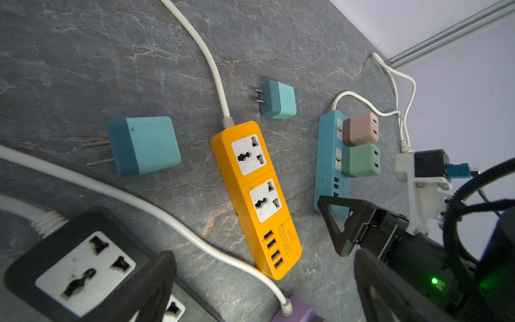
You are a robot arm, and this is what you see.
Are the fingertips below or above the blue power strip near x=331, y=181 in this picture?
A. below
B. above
A
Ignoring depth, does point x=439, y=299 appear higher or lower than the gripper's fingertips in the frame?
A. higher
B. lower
B
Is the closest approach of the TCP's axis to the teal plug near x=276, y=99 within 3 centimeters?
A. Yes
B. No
B
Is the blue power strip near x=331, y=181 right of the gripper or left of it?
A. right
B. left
A
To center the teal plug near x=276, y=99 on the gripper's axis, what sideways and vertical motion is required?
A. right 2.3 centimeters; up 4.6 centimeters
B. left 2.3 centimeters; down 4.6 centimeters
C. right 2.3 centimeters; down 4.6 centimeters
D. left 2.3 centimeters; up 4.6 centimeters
A
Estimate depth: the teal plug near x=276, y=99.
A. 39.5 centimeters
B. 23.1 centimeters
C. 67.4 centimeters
B
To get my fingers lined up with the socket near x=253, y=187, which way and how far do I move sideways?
Left 0.6 centimeters
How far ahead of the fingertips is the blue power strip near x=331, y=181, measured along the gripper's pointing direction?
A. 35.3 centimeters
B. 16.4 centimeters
B
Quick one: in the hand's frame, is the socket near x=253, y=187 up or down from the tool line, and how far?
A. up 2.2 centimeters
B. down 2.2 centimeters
B
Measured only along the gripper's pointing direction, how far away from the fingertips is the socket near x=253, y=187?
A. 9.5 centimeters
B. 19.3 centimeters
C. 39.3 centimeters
A
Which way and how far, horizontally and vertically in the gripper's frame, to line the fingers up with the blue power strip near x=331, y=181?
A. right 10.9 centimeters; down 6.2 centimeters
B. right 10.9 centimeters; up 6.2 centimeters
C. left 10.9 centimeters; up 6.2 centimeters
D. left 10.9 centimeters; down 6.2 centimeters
A
